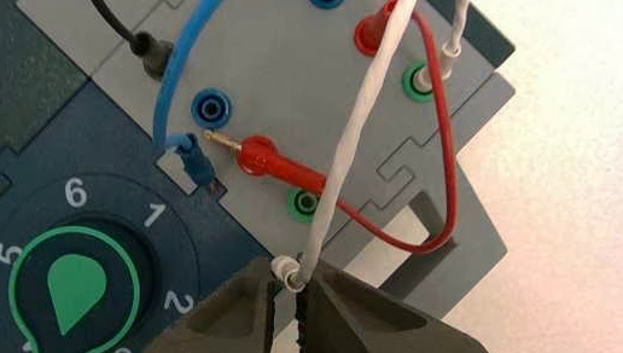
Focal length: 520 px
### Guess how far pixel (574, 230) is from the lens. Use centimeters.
about 27.6 centimeters

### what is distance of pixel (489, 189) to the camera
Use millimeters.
about 272 millimeters

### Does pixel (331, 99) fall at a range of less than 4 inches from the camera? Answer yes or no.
no

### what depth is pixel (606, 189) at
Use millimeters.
about 277 millimeters

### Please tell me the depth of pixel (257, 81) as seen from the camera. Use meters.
about 0.176 meters

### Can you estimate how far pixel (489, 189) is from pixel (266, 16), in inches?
about 6.1 inches

